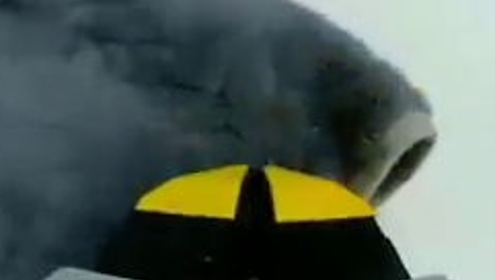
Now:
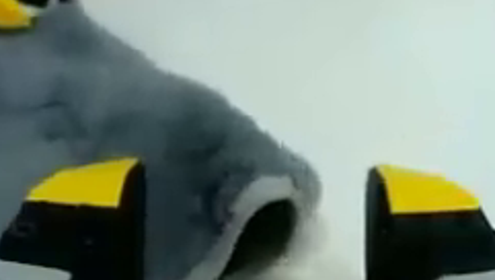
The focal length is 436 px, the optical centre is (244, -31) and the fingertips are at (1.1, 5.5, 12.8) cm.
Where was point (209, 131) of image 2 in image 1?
[325, 50]
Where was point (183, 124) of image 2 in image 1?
[290, 45]
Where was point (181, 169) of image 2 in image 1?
[297, 97]
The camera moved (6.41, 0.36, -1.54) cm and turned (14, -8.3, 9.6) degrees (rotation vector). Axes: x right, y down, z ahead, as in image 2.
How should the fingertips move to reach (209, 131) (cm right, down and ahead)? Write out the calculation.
In image 1: (325, 50)
Lens distortion: small
Corrected for the turn = (325, 50) rotated by (-14, 8.3, -9.6) degrees = (426, 151)
Shift in x = 426 - 209 = 217 px
Pixels from centre = 426 - 244 = 182 px
Depth = (focal length * move right - pixels from centre * move ahead) / shift = (436 * 6.41 - 182 * (-1.54)) / 217 = (2794.76 - (-280.28)) / 217 = 3075.04 / 217 = 14.2 cm
Right of the camera ~ -1.2 cm
Down from the camera ~ 5.5 cm
From the fingertips = (right, down, depth) - fingertips = (-1.2, 5.5, 14.2) - (1.1, 5.5, 12.8) = (-2.3, 0.0, 1.4) cm
Between the fingers? maybe
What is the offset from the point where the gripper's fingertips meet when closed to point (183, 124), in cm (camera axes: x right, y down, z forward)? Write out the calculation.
In image 1: (290, 45)
Lens distortion: small
Corrected for the turn = (290, 45) rotated by (-14, 8.3, -9.6) degrees = (385, 150)
Shift in x = 385 - 183 = 202 px
Pixels from centre = 385 - 244 = 141 px
Depth = (focal length * move right - pixels from centre * move ahead) / shift = (436 * 6.41 - 141 * (-1.54)) / 202 = (2794.76 - (-217.14)) / 202 = 3011.9 / 202 = 14.9 cm
Right of the camera ~ -2.2 cm
Down from the camera ~ 5.6 cm
From the fingertips = (right, down, depth) - fingertips = (-2.2, 5.6, 14.9) - (1.1, 5.5, 12.8) = (-3.3, 0.1, 2.1) cm
Between the fingers? no
